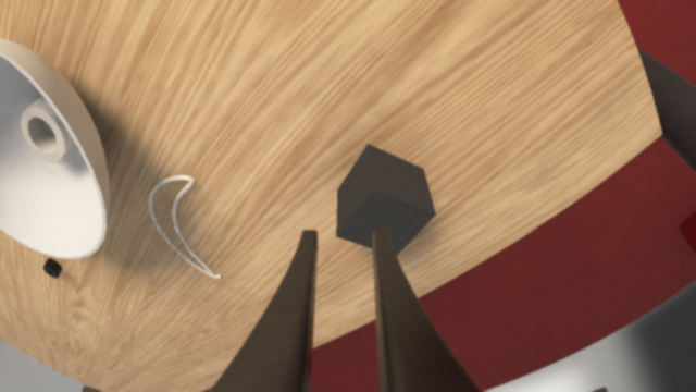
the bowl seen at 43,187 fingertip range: 30 centimeters
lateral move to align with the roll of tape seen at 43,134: left by 24 centimeters
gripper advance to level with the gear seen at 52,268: 11 centimeters
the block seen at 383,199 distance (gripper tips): 9 centimeters
